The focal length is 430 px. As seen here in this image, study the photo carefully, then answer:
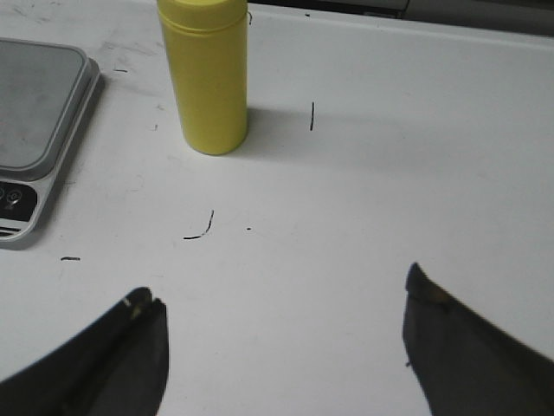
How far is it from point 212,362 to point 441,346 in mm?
257

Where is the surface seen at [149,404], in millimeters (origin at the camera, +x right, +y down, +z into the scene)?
(-30, 50, 103)

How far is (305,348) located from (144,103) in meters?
0.285

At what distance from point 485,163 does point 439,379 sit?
384 mm

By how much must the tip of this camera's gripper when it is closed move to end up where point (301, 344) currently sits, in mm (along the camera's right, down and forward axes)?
(18, 81, 212)

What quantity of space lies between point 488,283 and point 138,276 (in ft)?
0.959

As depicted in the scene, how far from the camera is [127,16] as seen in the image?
19.72 inches

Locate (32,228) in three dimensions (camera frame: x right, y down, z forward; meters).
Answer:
(-0.192, 0.024, 0.342)

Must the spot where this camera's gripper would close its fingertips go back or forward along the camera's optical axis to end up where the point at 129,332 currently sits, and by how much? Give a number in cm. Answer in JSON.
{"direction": "back", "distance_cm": 2.5}

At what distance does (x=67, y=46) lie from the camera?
0.416 meters

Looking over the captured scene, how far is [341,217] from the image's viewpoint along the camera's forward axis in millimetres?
387

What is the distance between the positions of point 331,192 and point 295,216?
0.044 meters

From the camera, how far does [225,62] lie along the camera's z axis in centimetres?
31.2

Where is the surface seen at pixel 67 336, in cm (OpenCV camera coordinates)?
(-15.5, 10.4, 32.1)

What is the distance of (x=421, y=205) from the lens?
1.310 ft

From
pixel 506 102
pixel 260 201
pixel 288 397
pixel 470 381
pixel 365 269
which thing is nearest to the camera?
pixel 470 381

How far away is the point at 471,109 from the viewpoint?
18.26 inches

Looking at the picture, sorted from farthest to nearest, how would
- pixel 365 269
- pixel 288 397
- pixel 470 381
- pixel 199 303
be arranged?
pixel 365 269 > pixel 199 303 > pixel 288 397 > pixel 470 381

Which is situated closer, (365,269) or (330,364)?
(330,364)

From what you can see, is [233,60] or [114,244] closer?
[233,60]

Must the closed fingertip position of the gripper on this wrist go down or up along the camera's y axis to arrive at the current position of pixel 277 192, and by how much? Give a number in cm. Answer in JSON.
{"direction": "up", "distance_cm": 3.7}

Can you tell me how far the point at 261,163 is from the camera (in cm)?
41.1

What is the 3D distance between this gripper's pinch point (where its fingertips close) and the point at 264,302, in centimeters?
23.3

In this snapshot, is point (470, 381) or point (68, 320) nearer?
point (470, 381)

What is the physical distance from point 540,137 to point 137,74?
43.0cm

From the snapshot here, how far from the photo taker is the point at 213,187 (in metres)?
0.394

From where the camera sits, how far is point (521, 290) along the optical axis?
362mm
